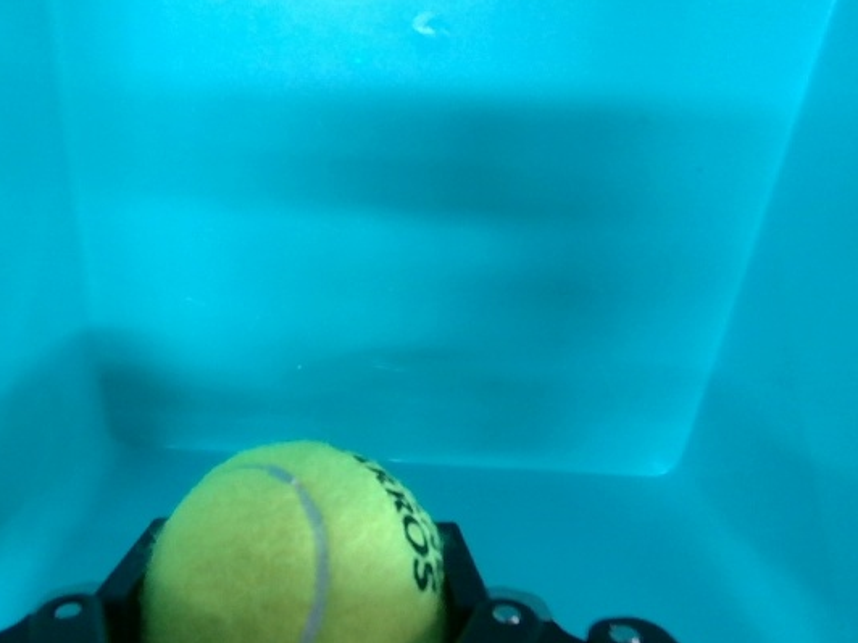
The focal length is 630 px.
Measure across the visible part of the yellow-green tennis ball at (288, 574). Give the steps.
Physical size ~ 5.9 cm
Endpoints: (147, 574), (442, 574)
Size in the image = 442 - 147 = 295 px
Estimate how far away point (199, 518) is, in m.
0.126
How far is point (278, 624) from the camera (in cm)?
11.3
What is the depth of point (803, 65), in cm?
17.8
